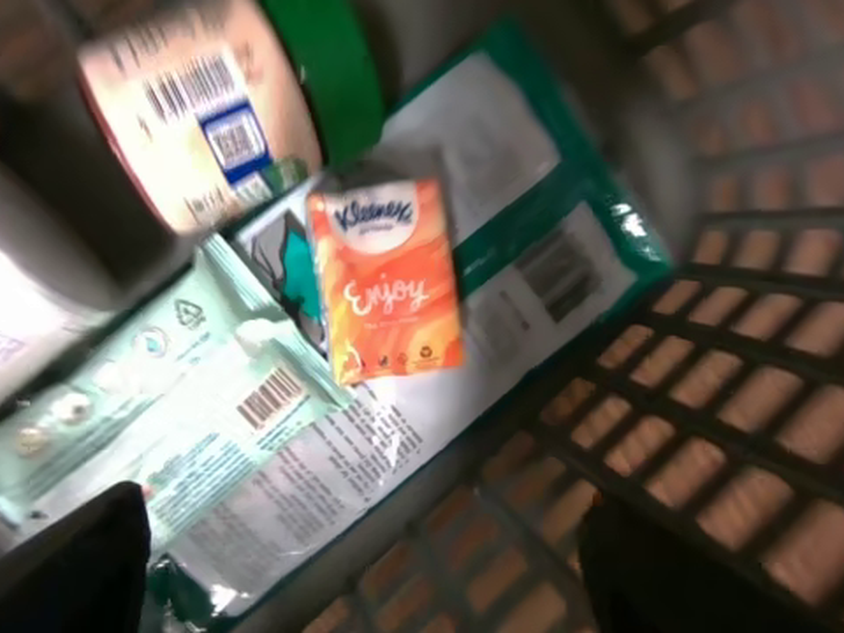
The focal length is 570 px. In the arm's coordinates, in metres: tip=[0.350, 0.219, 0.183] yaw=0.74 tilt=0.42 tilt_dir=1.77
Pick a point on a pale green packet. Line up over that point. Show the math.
Pale green packet: at (204, 384)
Where the gripper would land: (291, 368)
Error right in the picture ~ -0.034 m
Error up in the picture ~ -0.004 m
Picture right, in the arm's axes = (cos(yaw), sin(yaw)) = (cos(0.74), sin(0.74)) = (0.738, 0.674)
Picture up, in the arm's axes = (-sin(yaw), cos(yaw)) = (-0.674, 0.738)
Move = error right * picture right + error up * picture up = -0.034 * (0.738, 0.674) + (-0.004) * (-0.674, 0.738) = (-0.022, -0.026) m
Target = tip + move = (0.350, 0.219) + (-0.022, -0.026) = (0.328, 0.193) m
Distance to move = sqrt((-0.022)**2 + (-0.026)**2) = 0.034 m
Lined up to begin with (within 0.02 m)? 0.034 >= 0.02, so no
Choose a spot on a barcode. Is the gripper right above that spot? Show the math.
Barcode: at (280, 389)
Where the gripper would land: (291, 368)
Error right in the picture ~ -0.005 m
Error up in the picture ~ -0.008 m
Picture right, in the arm's axes = (cos(yaw), sin(yaw)) = (cos(0.74), sin(0.74)) = (0.738, 0.674)
Picture up, in the arm's axes = (-sin(yaw), cos(yaw)) = (-0.674, 0.738)
Move = error right * picture right + error up * picture up = -0.005 * (0.738, 0.674) + (-0.008) * (-0.674, 0.738) = (0.002, -0.009) m
Target = tip + move = (0.350, 0.219) + (0.002, -0.009) = (0.352, 0.210) m
Distance to move = sqrt(0.002**2 + (-0.009)**2) = 0.009 m
Lined up (within 0.02 m)? 0.009 < 0.02, so yes
